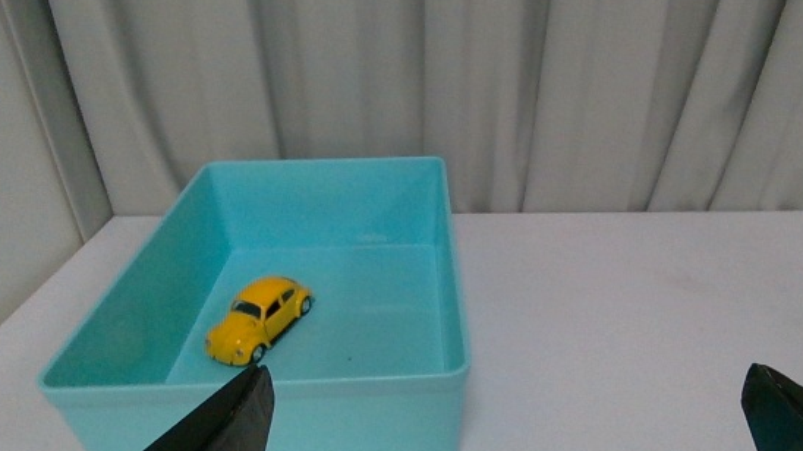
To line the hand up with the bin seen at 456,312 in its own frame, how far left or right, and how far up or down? 2mm to the left, 154mm down
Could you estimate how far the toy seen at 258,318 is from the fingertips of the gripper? approx. 390mm
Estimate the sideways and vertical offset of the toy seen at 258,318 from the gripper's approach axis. 155mm to the left, 208mm down
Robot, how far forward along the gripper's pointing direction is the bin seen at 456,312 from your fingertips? approx. 226mm
